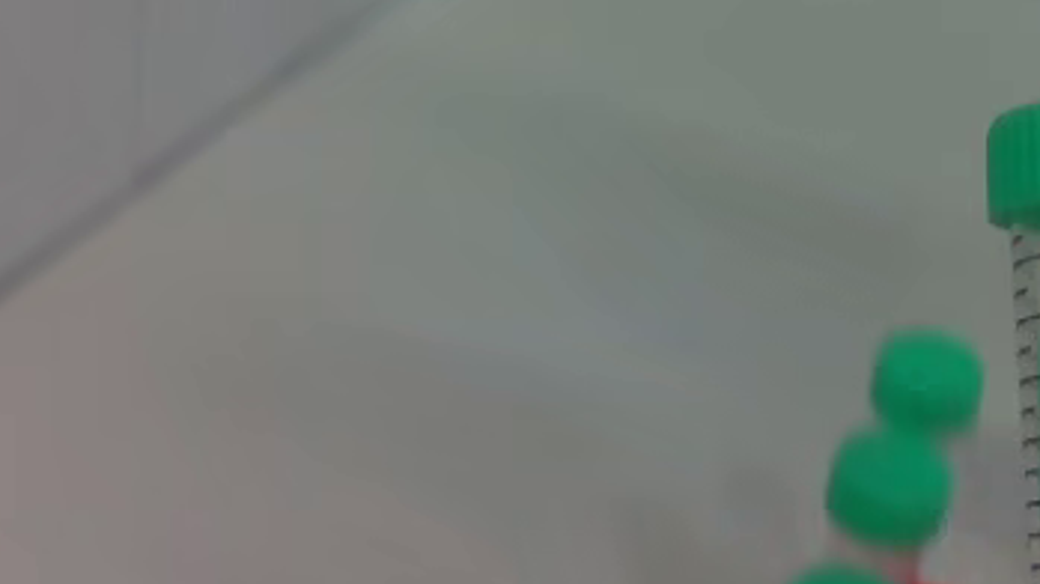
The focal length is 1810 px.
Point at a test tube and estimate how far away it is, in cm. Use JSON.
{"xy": [886, 499], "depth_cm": 30.5}
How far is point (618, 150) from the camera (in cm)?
61.7
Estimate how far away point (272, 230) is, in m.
0.542
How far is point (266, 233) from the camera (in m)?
0.540
